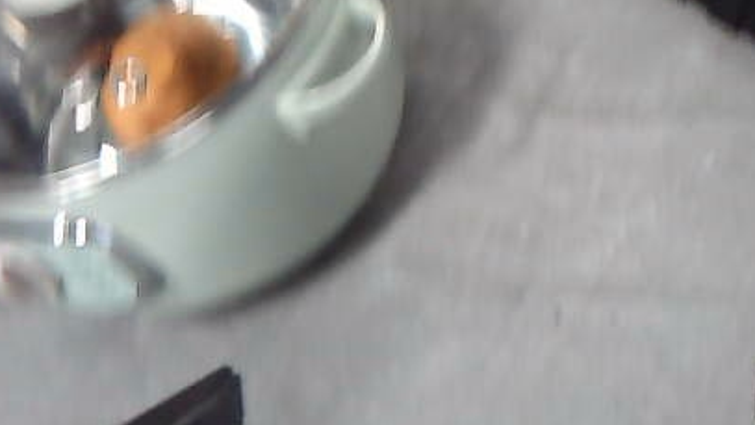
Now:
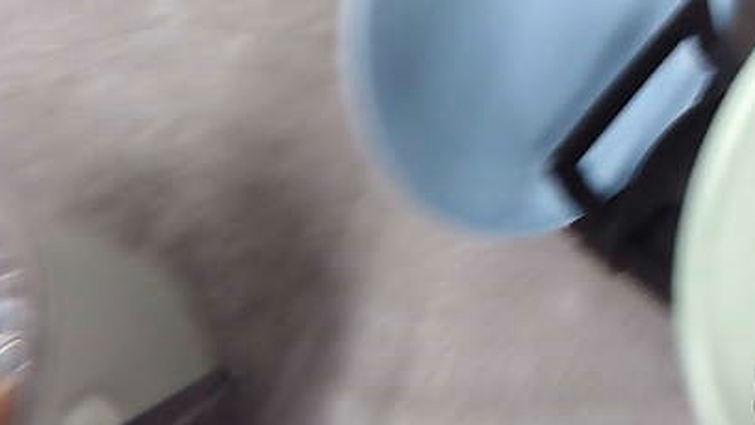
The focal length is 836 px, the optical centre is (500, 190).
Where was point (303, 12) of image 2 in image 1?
out of view
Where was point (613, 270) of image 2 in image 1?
[734, 28]
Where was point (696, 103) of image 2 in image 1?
out of view
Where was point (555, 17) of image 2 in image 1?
out of view
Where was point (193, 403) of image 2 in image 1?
on the gripper
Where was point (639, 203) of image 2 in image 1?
out of view
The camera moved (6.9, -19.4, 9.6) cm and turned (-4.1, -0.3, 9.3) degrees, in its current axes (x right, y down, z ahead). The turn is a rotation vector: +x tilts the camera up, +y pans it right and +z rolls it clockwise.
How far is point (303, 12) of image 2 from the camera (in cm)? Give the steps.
Same point in image 1: out of view, so can't triangulate
Depth by eye ≈ 54.0 cm
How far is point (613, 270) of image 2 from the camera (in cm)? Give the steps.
Same point in image 1: (734, 28)
Lens distortion: small
Without the rotation = (734, 28) rotated by (4.1, 0.3, -9.3) degrees = (708, -72)
Shift in y = -72 - 270 = -342 px
Pixels from centre = -72 - 190 = -262 px
Depth = (focal length * move down - pixels from centre * move ahead) / shift = (836 * (-19.4) - (-262) * 9.6) / (-342) = (-16218.4 - (-2515.2)) / (-342) = -13703.2 / (-342) = 40.1 cm
